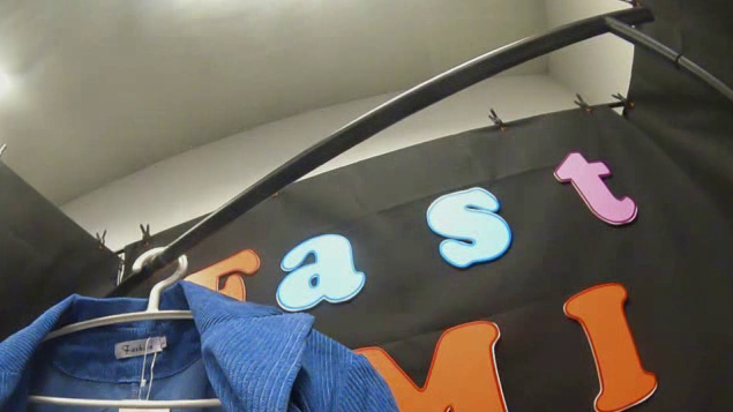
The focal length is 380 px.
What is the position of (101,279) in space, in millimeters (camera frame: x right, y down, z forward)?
(-919, 259, 1033)

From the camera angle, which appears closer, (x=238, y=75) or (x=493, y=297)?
(x=493, y=297)

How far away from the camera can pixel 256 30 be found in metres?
1.698

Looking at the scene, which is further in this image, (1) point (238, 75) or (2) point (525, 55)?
(1) point (238, 75)

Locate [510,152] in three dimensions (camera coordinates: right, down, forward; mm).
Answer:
(428, -191, 1035)

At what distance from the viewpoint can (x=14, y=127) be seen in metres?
1.533

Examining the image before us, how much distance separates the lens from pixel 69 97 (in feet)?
5.207

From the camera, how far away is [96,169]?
2.059 m

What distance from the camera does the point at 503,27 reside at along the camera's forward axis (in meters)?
1.872

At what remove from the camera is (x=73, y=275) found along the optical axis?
924 mm

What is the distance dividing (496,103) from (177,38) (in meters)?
1.736

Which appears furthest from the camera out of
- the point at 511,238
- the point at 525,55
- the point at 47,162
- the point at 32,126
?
the point at 47,162

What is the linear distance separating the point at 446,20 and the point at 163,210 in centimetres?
198.8

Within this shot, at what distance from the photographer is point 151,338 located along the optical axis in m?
0.281

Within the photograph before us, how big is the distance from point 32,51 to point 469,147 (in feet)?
7.204

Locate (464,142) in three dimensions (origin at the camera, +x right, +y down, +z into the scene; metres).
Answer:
(0.308, -0.230, 1.117)

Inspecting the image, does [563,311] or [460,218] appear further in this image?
[460,218]

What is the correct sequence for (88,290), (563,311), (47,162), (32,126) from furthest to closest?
(47,162)
(32,126)
(88,290)
(563,311)

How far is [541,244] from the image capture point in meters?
0.804

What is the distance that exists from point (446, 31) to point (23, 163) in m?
2.869

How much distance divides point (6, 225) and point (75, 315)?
3.128 ft

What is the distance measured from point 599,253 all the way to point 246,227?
3.278ft

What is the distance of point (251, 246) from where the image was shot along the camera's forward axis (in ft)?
3.458
